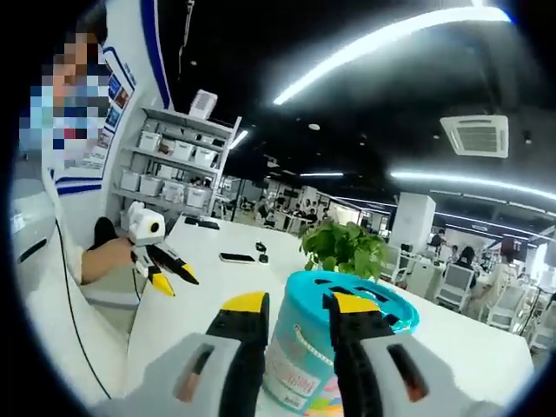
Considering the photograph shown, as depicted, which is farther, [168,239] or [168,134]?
[168,134]

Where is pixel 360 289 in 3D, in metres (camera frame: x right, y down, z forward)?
(0.116, 0.134, 0.278)

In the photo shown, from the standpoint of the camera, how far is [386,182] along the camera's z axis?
4893 mm

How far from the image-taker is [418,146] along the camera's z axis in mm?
2533

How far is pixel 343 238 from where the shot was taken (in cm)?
62.0

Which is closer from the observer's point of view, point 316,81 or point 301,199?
point 316,81

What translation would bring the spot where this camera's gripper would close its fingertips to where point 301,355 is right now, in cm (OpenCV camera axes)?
(-0.1, 10.8, 3.1)

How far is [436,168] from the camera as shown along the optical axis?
114.00 inches

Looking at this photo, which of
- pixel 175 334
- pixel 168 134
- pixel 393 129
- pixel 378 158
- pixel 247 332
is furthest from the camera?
pixel 378 158

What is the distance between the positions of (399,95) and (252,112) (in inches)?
113.81

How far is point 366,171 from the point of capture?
15.445ft

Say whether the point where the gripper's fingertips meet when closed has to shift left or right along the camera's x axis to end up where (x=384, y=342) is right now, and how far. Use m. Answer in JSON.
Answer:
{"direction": "right", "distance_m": 0.028}

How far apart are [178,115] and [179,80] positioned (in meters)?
1.391

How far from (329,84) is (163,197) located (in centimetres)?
266.3

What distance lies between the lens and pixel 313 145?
14.042ft

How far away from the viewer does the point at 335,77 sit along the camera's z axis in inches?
72.27

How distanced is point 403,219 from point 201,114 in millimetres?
5797

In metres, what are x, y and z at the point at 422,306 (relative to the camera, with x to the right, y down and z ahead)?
(0.650, 0.472, 0.644)

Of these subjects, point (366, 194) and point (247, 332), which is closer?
point (247, 332)

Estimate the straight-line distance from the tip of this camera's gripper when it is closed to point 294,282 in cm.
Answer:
11.3

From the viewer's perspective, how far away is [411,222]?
185.92 inches

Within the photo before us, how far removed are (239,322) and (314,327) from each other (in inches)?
4.73

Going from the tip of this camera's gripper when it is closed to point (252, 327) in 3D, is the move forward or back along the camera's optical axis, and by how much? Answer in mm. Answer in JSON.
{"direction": "back", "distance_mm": 61}

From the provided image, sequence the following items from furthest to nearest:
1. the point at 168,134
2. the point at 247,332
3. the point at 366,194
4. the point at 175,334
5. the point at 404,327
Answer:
1. the point at 366,194
2. the point at 168,134
3. the point at 175,334
4. the point at 404,327
5. the point at 247,332

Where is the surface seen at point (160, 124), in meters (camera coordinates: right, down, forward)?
(-2.297, -1.516, 2.271)

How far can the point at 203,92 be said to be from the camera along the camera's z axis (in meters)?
1.894

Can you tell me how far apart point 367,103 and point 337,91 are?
46.1 cm
